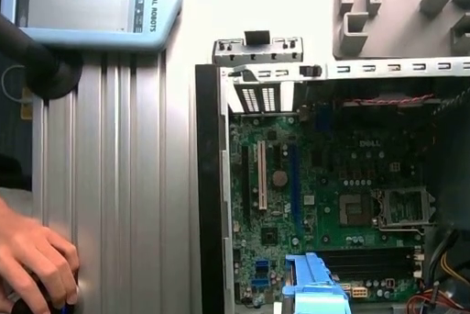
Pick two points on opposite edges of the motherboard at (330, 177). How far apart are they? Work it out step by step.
Actual span ≈ 20.3 cm
Edge pixels: (329, 116), (334, 277)
Apparent span = sqrt((334 - 329)^2 + (277 - 116)^2) = 161 px
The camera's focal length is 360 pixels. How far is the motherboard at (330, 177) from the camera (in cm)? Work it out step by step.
Depth = focal length * actual span / apparent span = 360 * 20.3 / 161 = 45.4 cm
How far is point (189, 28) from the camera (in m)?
0.488
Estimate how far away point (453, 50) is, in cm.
47.9
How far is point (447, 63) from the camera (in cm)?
31.3
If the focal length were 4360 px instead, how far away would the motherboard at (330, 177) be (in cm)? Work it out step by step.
Depth = focal length * actual span / apparent span = 4360 * 20.3 / 161 = 549.7 cm
